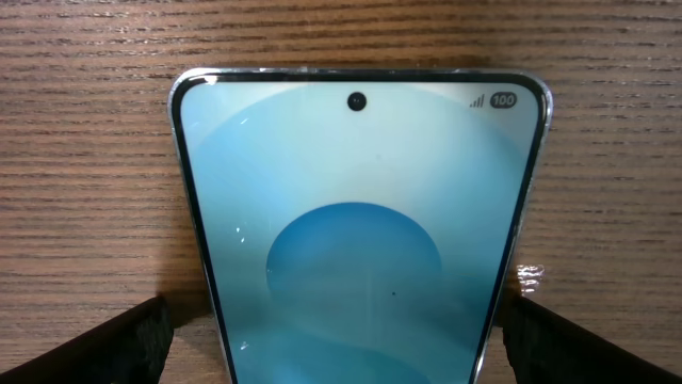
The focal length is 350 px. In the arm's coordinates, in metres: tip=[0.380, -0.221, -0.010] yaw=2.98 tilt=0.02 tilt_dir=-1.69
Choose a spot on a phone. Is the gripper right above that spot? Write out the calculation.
Phone: at (358, 169)
Spot straight below the gripper: (338, 315)
Offset right in the picture ≈ 0.005 m
Offset up in the picture ≈ 0.046 m
Picture right, in the arm's axes = (cos(yaw), sin(yaw)) = (cos(2.98), sin(2.98)) = (-0.987, 0.161)
Picture up, in the arm's axes = (-sin(yaw), cos(yaw)) = (-0.161, -0.987)
Move = offset right * picture right + offset up * picture up = 0.005 * (-0.987, 0.161) + 0.046 * (-0.161, -0.987) = (-0.012, -0.045) m
Target = tip + move = (0.380, -0.221) + (-0.012, -0.045) = (0.368, -0.266) m
Length of the move = sqrt((-0.012)^2 + (-0.045)^2) = 0.047 m
Lined up (within 0.02 m)? 0.047 >= 0.02, so no
